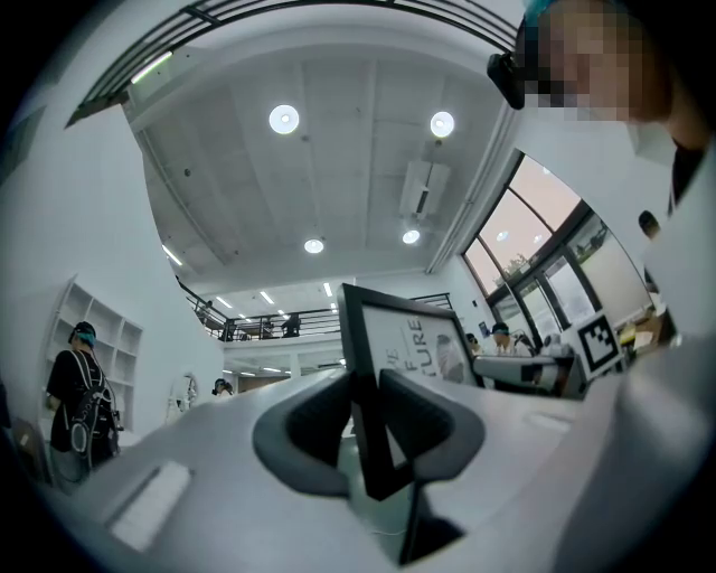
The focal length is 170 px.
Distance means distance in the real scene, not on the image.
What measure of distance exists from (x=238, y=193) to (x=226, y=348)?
4.50 m

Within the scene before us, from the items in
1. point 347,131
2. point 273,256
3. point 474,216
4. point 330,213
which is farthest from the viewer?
point 273,256

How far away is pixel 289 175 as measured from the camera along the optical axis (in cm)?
363.8

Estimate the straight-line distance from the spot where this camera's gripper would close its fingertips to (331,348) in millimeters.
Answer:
4645

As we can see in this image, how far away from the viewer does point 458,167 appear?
12.121 feet

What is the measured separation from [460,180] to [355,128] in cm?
319.6

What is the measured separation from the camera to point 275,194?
3968mm

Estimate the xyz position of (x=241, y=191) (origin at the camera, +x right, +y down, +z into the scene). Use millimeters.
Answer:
(-3247, -2468, 3629)

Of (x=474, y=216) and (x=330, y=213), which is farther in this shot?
(x=330, y=213)

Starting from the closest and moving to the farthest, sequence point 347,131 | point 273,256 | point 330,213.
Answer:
point 347,131
point 330,213
point 273,256

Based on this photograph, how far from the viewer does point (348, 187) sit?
4198mm

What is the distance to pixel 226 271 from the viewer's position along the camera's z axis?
536.2 centimetres

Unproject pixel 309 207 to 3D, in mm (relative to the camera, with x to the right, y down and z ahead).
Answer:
(-1513, -2196, 4508)

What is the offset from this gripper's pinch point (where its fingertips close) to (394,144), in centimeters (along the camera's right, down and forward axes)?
(77.3, -337.5, 321.1)

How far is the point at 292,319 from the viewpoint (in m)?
5.14

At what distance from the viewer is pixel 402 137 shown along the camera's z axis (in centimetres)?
315.9

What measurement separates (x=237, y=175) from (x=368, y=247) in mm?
4647

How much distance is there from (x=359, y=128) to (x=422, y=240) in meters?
4.16

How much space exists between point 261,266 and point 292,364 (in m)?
3.59

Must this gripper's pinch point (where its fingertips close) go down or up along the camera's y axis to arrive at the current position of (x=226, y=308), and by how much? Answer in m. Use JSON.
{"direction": "down", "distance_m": 1.173}

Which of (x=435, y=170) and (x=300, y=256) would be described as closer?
(x=435, y=170)

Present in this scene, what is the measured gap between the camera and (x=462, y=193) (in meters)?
4.25

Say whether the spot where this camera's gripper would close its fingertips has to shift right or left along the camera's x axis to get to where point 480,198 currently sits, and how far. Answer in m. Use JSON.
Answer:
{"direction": "right", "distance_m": 2.860}

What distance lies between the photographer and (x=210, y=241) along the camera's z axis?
447.7cm

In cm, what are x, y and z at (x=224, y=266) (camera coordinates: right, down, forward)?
(-529.2, -63.5, 541.5)

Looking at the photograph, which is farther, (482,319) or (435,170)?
(482,319)

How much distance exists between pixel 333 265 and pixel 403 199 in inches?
122.03
